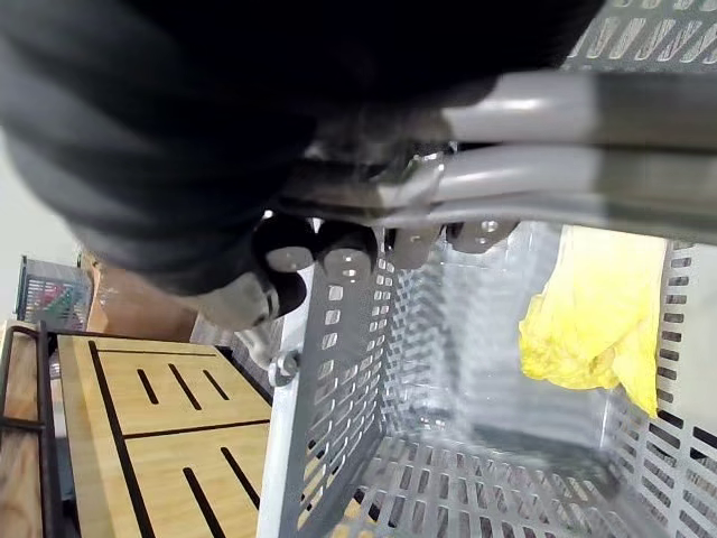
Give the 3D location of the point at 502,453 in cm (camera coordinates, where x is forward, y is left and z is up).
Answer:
(32.4, -14.3, -16.3)

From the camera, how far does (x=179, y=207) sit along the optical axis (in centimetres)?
5.6

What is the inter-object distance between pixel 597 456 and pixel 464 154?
355 millimetres

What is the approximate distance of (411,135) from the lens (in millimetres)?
64

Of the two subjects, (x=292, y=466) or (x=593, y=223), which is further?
(x=292, y=466)

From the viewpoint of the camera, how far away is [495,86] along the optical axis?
56 mm

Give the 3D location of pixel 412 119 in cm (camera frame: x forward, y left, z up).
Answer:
(6.2, -1.1, 2.9)

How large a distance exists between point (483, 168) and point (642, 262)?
0.26m

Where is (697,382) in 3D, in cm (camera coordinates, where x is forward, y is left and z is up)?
(21.3, -21.8, -6.4)

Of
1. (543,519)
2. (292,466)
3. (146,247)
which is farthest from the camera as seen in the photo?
(543,519)

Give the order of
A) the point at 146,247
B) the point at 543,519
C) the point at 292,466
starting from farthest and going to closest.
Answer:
the point at 543,519 → the point at 292,466 → the point at 146,247

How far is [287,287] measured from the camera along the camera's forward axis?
103 mm

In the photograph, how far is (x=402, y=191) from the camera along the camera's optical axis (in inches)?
2.81

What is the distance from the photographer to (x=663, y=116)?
0.05 m

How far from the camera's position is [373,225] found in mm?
80

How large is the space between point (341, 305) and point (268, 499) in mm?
114

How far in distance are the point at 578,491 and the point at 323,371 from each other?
0.24 meters

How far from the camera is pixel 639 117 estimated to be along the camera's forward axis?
5.0cm

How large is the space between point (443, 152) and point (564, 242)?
25.8cm

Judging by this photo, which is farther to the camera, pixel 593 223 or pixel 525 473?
pixel 525 473

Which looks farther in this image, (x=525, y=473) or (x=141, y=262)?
(x=525, y=473)

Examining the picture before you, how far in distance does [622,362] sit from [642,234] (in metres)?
0.25

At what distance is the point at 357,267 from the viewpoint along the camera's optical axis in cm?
9.7
